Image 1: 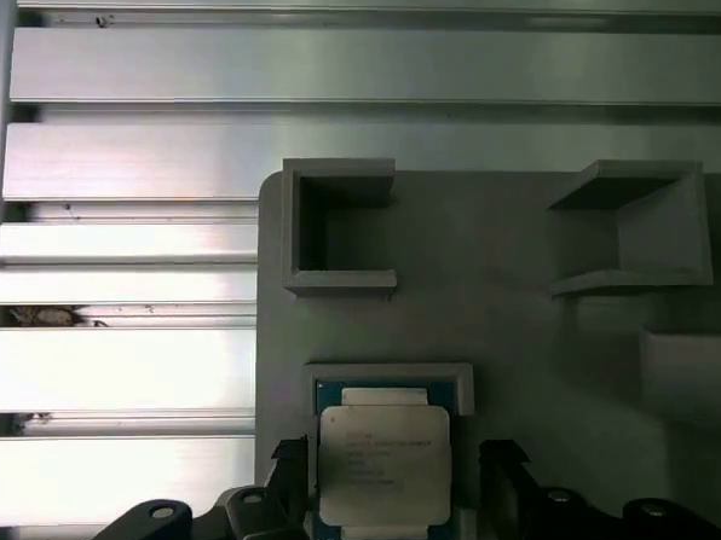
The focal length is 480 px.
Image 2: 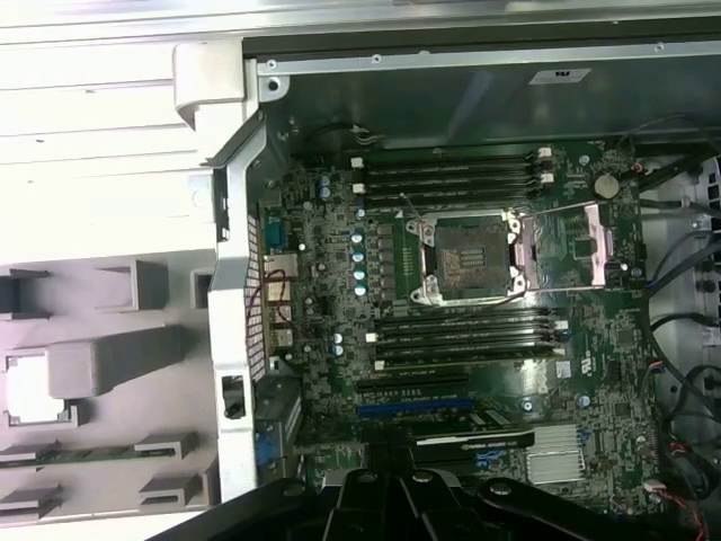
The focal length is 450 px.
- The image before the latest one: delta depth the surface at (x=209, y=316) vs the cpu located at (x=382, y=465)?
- The gap is 0.026 m.
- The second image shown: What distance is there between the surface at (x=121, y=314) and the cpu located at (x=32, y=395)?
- About 0.090 m, straight-line.
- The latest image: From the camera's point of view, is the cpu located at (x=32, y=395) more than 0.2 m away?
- Yes
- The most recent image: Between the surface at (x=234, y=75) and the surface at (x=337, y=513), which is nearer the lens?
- The surface at (x=337, y=513), it seems.
